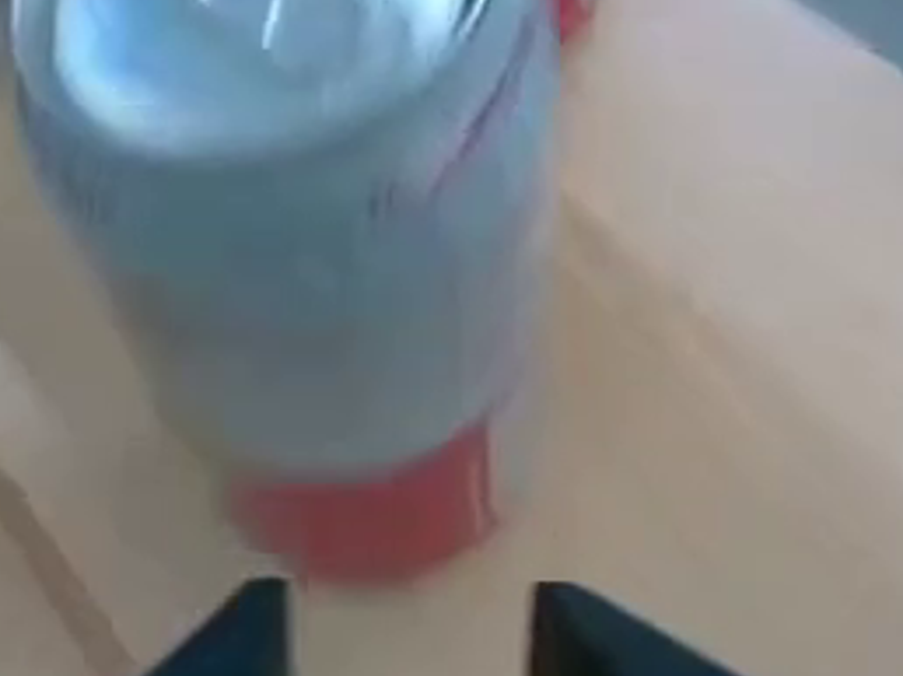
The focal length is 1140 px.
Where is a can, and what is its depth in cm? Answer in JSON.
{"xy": [285, 33], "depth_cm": 12.8}
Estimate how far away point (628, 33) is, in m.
0.27
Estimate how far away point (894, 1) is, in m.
1.49
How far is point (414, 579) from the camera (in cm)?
21.7
